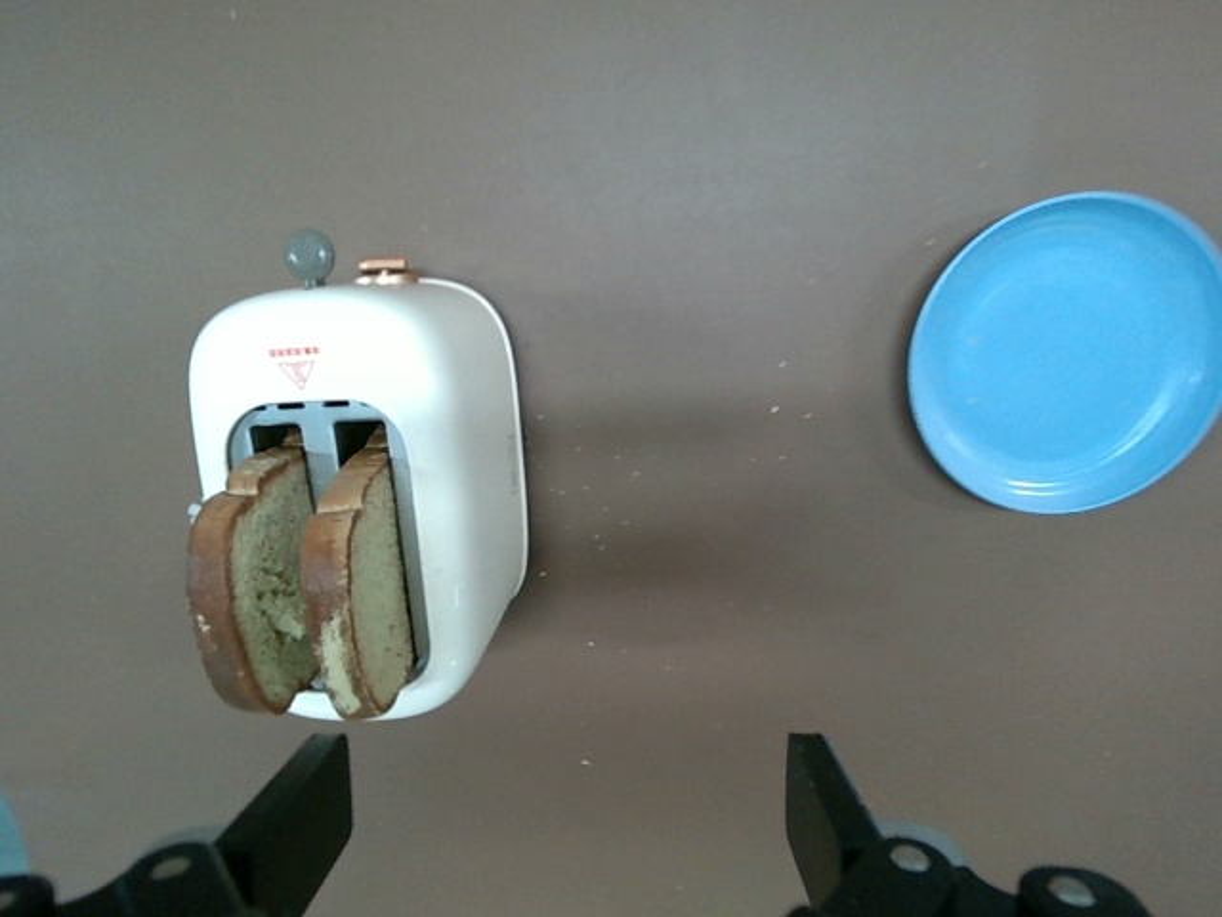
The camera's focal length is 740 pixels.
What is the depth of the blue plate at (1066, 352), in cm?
46.9
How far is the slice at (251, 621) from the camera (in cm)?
31.7
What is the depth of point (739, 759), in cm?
56.3
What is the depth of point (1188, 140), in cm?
44.7
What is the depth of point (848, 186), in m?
0.462
